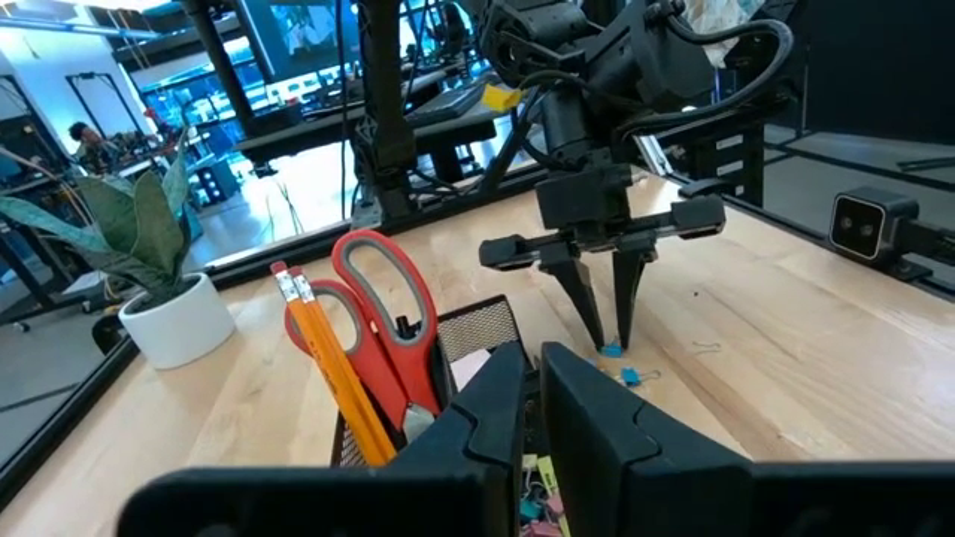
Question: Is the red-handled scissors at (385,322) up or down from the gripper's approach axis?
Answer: down

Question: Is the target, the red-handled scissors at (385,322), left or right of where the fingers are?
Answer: left

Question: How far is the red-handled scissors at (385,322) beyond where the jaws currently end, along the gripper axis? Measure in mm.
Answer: 124 mm

